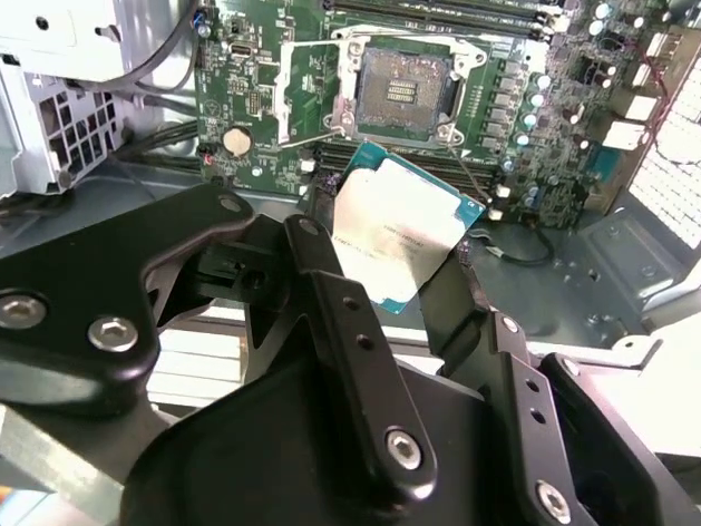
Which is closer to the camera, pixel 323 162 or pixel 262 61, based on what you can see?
pixel 262 61

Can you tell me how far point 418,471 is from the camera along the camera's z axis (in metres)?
0.061

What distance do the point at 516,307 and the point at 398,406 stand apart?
229 mm

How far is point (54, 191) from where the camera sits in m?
0.271

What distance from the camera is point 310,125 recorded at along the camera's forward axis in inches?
12.59

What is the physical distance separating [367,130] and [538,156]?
0.130 metres

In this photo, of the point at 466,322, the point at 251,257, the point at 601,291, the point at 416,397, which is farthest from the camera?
the point at 601,291

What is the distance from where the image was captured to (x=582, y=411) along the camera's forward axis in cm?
10.2

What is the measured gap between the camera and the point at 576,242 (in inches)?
12.21

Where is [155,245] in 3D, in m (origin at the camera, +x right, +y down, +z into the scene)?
(-0.037, -0.003, 0.083)

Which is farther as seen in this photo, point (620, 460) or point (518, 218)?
point (518, 218)

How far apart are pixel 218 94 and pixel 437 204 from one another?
0.756 feet

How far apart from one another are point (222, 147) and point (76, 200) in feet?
0.360

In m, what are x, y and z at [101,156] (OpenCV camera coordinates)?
(-0.179, -0.077, 0.314)

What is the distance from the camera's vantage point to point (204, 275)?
104 millimetres

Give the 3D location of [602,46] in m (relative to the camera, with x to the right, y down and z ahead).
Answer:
(0.163, -0.140, 0.281)

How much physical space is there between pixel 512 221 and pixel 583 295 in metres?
0.096

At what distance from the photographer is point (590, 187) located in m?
0.335

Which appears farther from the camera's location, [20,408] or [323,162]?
[323,162]

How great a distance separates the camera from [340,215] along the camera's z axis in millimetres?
142

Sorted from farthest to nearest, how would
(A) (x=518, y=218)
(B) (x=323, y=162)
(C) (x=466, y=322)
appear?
(A) (x=518, y=218) → (B) (x=323, y=162) → (C) (x=466, y=322)

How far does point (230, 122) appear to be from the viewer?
0.320 metres

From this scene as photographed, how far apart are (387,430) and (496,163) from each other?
30.4 cm
